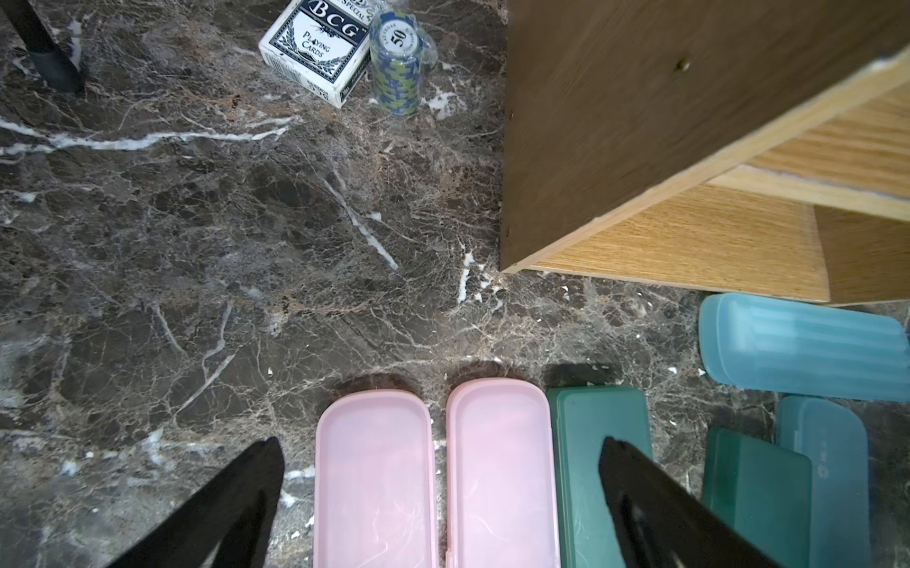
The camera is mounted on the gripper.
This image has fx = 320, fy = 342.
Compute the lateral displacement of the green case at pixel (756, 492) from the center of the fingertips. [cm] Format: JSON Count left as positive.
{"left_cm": -23.0}
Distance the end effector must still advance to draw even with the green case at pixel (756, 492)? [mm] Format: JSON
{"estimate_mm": 81}
